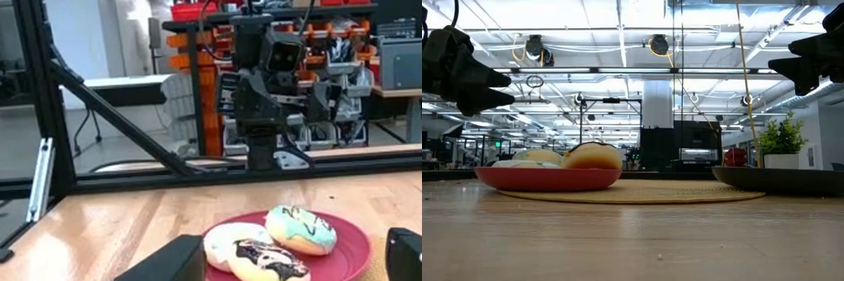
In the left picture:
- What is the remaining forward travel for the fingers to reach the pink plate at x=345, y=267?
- 28.0 cm in the pointing direction.
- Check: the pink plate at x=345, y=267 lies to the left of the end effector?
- nope
